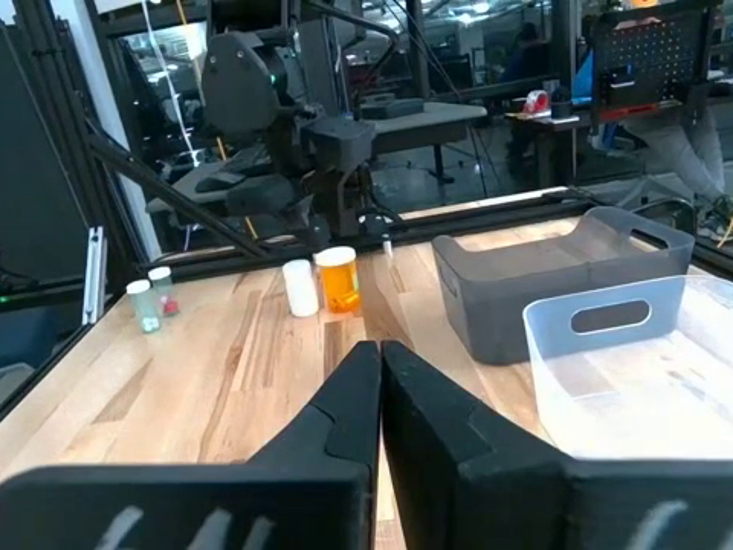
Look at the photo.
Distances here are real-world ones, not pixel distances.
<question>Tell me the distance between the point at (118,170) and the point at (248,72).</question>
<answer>15.9 in</answer>
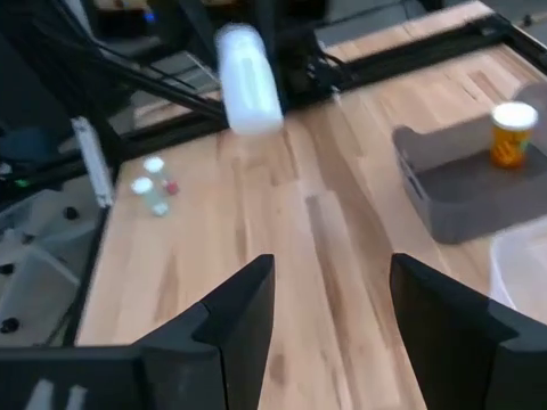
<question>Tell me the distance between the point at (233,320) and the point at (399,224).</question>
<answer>16.1 in</answer>
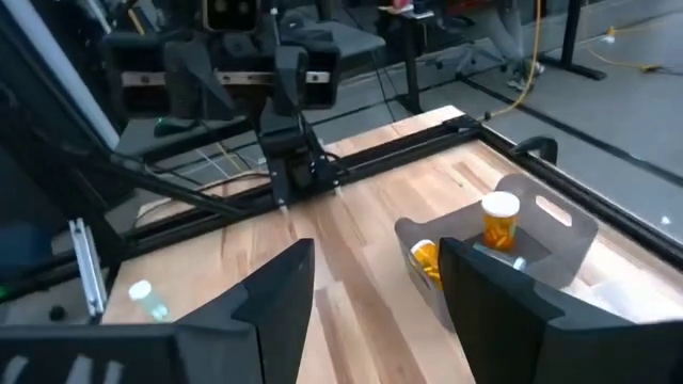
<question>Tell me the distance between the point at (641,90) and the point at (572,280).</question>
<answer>111.8 in</answer>
